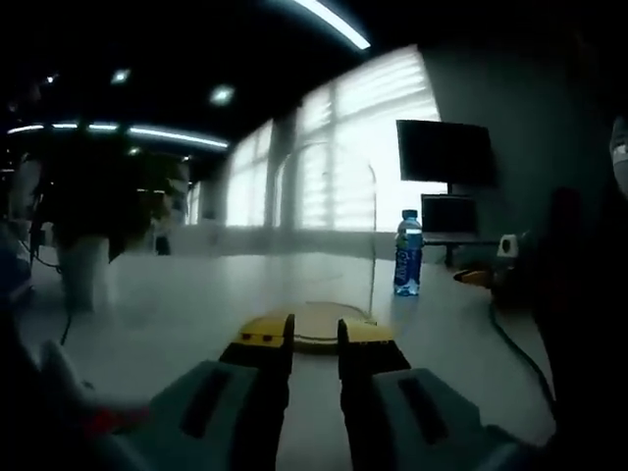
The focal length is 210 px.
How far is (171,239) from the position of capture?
3.424 feet

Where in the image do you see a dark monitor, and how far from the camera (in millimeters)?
[446,152], 991 millimeters

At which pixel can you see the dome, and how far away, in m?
(324, 231), 0.271 m

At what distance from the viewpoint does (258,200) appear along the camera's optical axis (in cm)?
304.5

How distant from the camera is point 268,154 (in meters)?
3.022

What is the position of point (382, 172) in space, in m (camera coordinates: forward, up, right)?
(1.700, 0.478, 0.550)

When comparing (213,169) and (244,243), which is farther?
(213,169)

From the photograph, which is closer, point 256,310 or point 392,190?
point 256,310

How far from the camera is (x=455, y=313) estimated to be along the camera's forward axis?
1.017 ft

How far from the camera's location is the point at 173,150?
11.455 feet

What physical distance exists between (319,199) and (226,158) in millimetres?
4830

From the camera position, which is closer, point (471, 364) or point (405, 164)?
point (471, 364)

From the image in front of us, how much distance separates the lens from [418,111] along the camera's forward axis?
1431mm

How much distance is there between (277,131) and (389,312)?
10.263 ft

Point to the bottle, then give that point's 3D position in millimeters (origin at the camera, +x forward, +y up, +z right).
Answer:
(407, 253), at (460, -63, 212)

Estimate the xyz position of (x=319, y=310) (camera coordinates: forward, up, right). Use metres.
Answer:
(0.276, -0.117, 0.001)

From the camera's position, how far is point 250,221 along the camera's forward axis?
3.155m

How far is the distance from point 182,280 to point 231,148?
436.6 cm

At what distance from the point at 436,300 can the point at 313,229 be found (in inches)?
13.75

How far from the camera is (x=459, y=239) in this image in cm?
81.7
